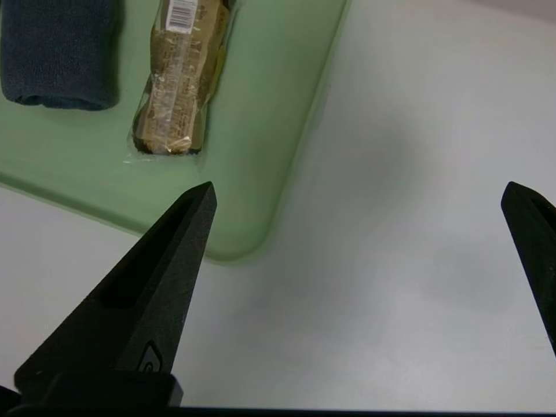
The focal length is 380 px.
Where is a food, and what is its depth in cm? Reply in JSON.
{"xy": [189, 29], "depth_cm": 24.1}
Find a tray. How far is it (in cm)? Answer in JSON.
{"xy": [50, 152], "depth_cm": 27.9}
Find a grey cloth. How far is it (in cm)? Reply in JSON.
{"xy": [58, 30], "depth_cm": 23.4}
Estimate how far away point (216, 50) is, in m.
0.252
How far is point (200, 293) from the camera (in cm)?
26.5
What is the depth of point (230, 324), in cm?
26.2
